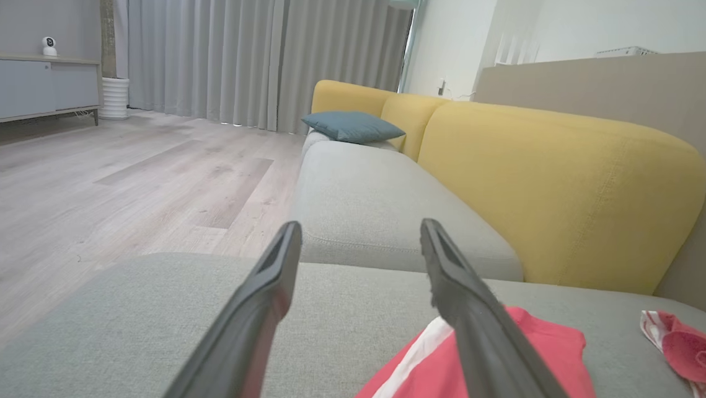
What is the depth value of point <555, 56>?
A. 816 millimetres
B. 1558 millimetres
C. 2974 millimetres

B.

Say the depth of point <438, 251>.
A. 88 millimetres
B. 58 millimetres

A.

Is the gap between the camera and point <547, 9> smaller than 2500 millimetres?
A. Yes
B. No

A.

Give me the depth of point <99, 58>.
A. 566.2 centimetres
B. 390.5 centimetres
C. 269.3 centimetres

C.

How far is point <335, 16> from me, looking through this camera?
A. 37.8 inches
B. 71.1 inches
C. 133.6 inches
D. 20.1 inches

C.

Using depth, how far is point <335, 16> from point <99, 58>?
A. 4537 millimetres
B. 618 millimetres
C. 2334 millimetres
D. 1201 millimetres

C.

